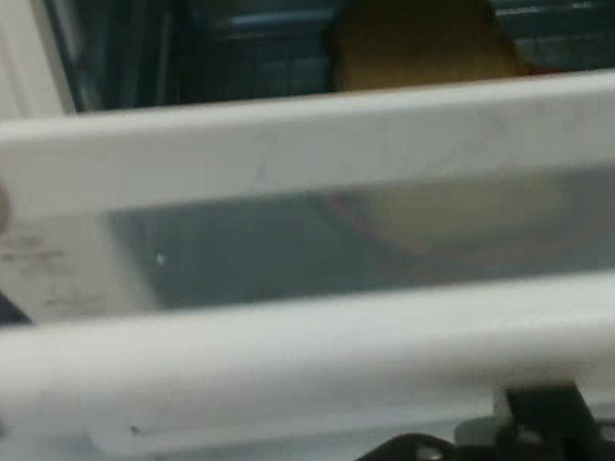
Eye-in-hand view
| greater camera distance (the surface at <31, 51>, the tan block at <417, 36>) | the tan block at <417, 36> |
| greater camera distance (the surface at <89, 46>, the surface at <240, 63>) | the surface at <240, 63> |
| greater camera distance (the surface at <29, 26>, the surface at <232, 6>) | the surface at <232, 6> |
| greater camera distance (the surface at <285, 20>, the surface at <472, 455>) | the surface at <285, 20> |
